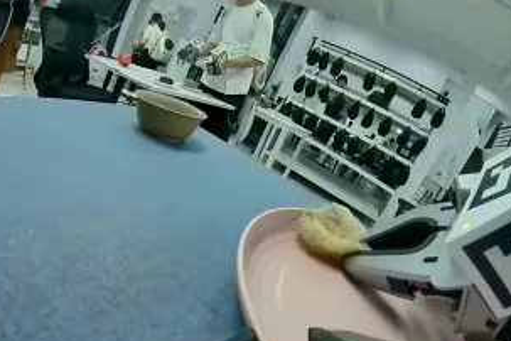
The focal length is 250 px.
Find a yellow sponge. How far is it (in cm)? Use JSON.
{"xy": [329, 230], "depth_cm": 24.6}
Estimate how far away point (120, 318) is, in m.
0.11
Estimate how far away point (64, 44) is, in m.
1.36
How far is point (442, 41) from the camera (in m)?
2.78
